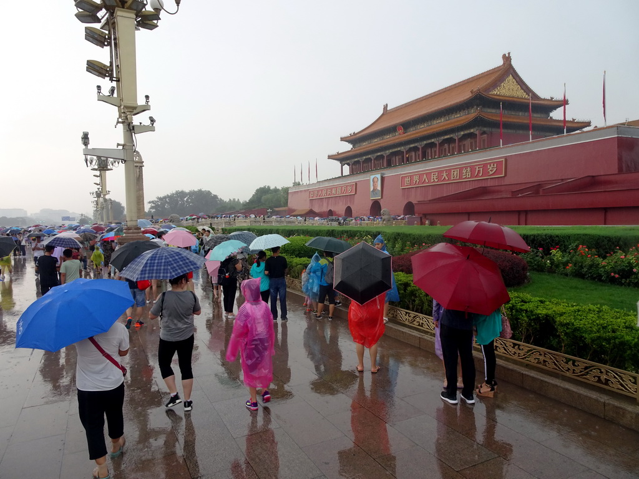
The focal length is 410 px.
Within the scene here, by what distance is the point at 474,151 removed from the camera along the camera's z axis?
72.6 feet

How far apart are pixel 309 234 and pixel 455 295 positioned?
1384cm

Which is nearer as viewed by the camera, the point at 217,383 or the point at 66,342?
the point at 66,342

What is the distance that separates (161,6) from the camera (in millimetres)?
8266

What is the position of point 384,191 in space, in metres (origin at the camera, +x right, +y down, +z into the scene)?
(4.80, -3.52, 29.92)

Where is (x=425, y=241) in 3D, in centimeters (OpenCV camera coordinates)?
(269, 4, 1026)

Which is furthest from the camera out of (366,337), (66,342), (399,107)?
(399,107)

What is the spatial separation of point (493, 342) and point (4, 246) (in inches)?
418

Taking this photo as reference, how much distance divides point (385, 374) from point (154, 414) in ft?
7.46

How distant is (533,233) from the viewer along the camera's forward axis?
27.7 ft

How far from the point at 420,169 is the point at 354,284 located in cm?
2332

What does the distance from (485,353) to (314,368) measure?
1845 mm

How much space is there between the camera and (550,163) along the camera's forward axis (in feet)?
59.4

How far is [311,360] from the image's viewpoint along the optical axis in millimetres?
4836

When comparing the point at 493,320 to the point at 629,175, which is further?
the point at 629,175

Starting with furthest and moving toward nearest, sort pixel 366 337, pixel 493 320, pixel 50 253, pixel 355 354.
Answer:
pixel 50 253 → pixel 355 354 → pixel 366 337 → pixel 493 320

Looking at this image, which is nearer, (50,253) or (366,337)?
(366,337)

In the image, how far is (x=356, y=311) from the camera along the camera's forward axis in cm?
427

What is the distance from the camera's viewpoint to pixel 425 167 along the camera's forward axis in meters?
25.6

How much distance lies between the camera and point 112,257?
5.62 meters

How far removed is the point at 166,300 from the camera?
3439 millimetres

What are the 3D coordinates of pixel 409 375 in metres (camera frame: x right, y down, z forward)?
(0.95, 1.44, 4.30)

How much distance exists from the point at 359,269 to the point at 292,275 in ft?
18.1
